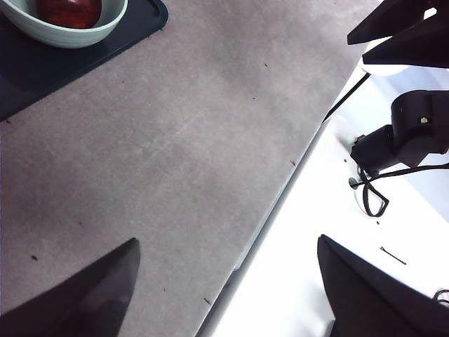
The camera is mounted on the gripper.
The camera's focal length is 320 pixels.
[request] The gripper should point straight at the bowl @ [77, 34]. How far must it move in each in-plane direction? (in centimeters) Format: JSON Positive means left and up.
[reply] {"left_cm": 13.3, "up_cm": 8.3}
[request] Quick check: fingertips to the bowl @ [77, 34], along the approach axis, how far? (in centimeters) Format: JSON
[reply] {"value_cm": 19.6}
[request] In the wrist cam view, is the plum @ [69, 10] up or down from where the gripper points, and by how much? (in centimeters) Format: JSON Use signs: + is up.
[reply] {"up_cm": 10.6}
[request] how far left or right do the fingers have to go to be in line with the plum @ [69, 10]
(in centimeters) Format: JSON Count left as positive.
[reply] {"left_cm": 15.8}
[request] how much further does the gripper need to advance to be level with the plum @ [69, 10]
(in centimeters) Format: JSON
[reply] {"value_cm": 24.1}
